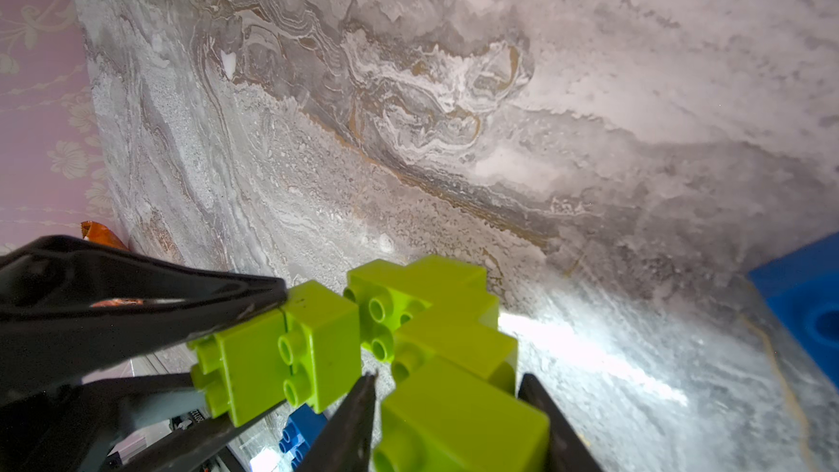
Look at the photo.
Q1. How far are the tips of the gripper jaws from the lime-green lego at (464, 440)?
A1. 3.1 centimetres

